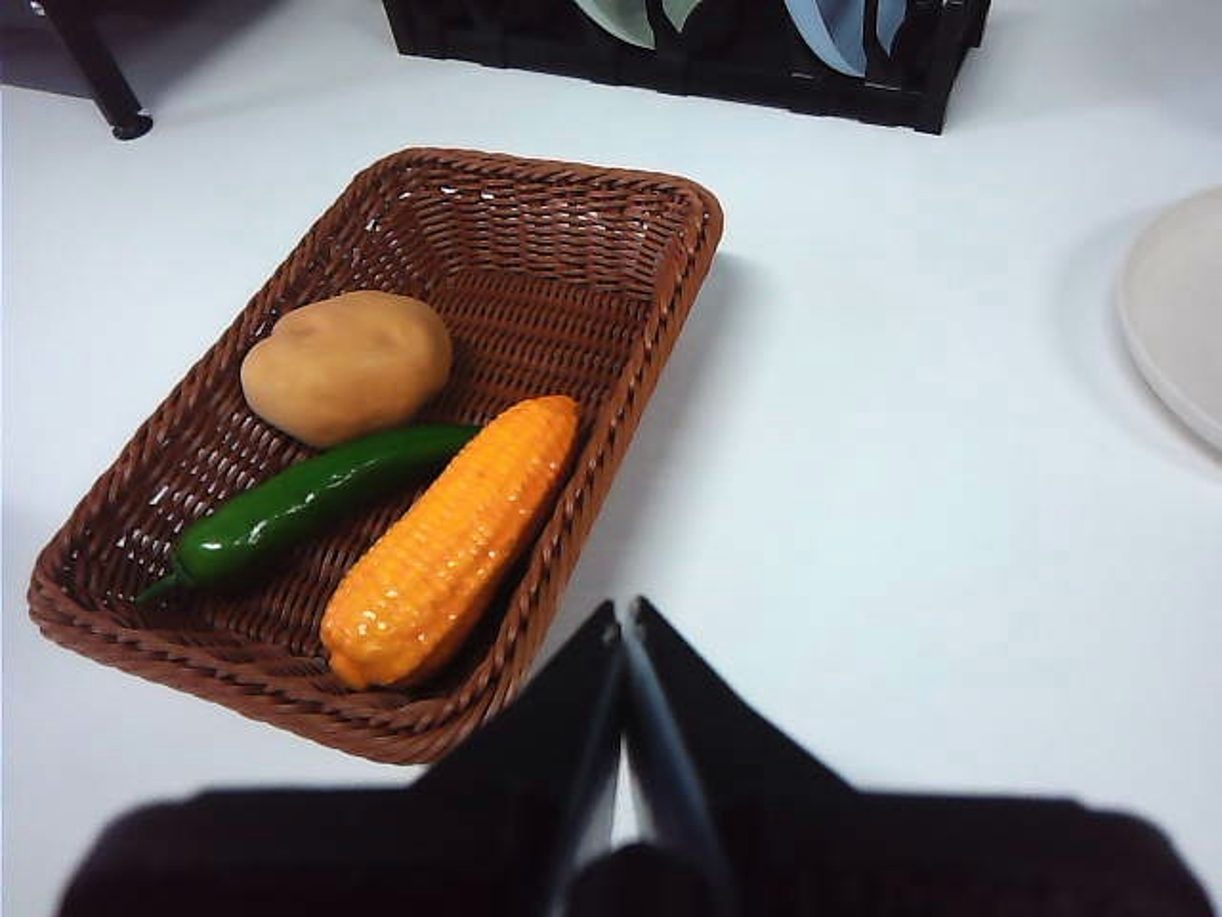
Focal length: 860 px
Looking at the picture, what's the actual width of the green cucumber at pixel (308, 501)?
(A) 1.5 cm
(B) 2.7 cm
B
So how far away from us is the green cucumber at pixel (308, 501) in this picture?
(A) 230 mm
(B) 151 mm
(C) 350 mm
C
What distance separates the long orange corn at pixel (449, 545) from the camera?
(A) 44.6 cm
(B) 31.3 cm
B
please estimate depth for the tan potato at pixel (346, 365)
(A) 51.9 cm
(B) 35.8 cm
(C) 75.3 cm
B
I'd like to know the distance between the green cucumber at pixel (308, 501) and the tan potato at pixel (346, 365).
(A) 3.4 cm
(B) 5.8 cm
B
